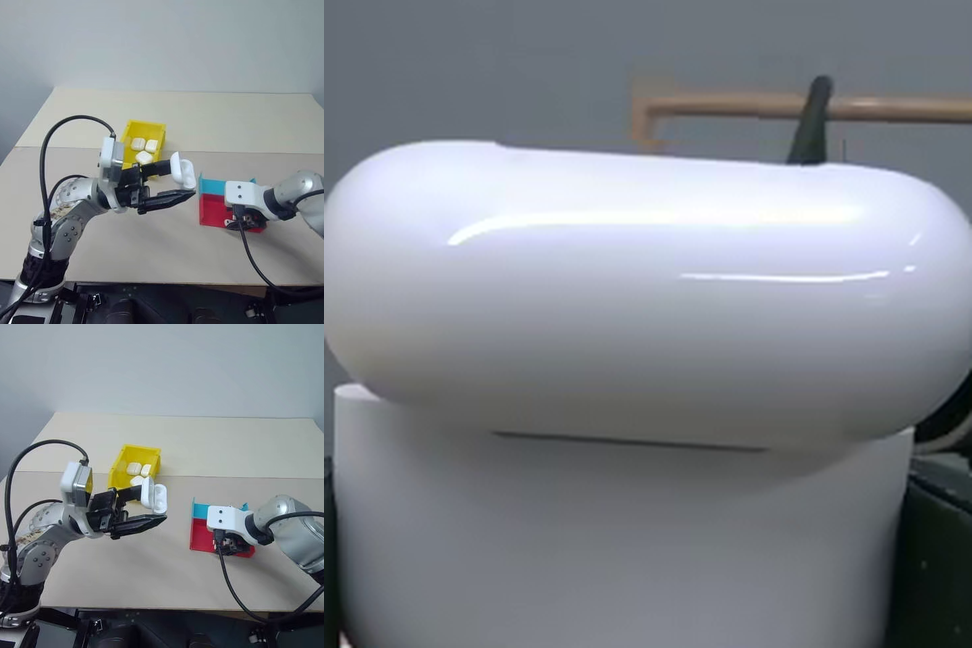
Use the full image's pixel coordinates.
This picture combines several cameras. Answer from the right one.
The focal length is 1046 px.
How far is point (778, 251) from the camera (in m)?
0.072
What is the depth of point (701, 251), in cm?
7.2
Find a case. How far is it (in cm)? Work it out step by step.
Pixel: (625, 493)
Endpoints: (335, 424), (909, 461)
Apparent span = sqrt((909 - 335)^2 + (461 - 424)^2) = 575 px
True span: about 4.8 cm
Distance from the camera = focal length * true span / apparent span = 1046 * 4.8 / 575 = 8.7 cm
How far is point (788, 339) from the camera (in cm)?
7.1
